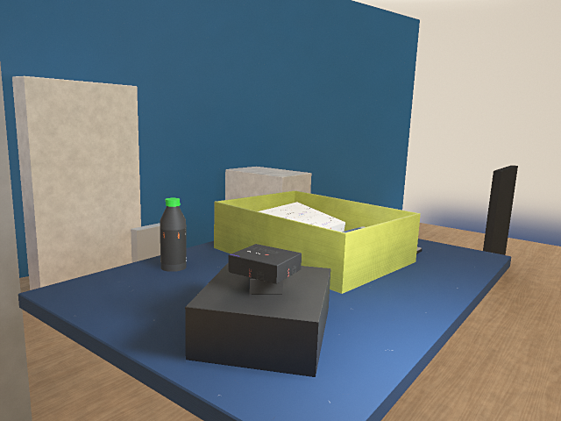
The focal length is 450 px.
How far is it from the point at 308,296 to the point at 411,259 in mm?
494

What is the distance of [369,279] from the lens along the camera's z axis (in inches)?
36.70

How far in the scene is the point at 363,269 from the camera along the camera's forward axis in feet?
2.979

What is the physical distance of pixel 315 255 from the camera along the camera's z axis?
0.901 m

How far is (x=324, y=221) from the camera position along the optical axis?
1109 mm

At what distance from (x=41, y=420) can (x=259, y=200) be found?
136.6 cm

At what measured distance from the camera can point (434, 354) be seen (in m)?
0.696

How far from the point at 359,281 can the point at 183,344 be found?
1.304 ft

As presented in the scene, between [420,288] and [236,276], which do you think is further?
[420,288]

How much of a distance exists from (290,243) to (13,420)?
1.490m

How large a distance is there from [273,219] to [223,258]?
171mm

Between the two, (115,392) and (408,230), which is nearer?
(408,230)

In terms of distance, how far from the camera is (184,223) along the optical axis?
0.952 meters

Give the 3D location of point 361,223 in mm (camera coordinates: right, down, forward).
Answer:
(212, 33, 1167)

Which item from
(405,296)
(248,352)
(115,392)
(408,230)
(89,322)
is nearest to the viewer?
(248,352)

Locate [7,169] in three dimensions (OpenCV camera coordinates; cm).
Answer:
(-95.6, -14.3, 156.1)

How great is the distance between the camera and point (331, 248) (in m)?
0.869

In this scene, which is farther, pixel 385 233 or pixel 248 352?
pixel 385 233

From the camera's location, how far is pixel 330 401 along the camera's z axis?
21.01 inches

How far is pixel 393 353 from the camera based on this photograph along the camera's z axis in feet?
2.133

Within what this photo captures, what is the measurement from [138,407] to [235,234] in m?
1.222

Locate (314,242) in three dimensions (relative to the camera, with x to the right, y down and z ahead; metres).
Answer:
(0.068, 0.064, 0.898)

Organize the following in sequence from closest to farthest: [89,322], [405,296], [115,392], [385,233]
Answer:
[89,322] → [405,296] → [385,233] → [115,392]
